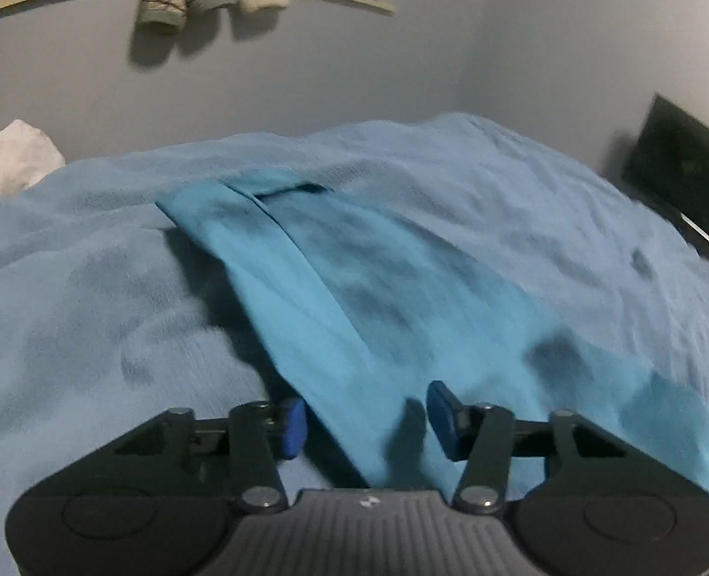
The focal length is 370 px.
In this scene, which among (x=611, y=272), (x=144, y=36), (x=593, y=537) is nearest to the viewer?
(x=593, y=537)

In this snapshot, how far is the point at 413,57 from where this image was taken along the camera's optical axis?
156.4cm

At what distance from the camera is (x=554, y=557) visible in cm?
3.8

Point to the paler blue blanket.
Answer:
(88, 287)

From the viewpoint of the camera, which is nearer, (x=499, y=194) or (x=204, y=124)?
(x=499, y=194)

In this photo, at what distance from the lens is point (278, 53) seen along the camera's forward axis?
120.0cm

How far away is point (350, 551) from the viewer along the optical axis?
46 mm

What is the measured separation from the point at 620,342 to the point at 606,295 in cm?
7.7

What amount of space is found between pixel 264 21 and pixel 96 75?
63.5 centimetres

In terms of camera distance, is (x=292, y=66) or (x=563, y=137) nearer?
(x=292, y=66)

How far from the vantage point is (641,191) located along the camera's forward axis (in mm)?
1291

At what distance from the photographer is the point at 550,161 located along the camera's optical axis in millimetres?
680

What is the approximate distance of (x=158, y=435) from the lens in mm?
81

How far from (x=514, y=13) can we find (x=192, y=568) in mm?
2340

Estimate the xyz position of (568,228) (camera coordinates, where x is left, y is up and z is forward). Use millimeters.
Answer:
(-303, 87, 459)

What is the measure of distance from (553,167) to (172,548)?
2.642 feet

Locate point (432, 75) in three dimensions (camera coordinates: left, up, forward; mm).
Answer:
(-402, 1134, 1695)

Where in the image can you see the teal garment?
(360,287)

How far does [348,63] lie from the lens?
1.400 metres
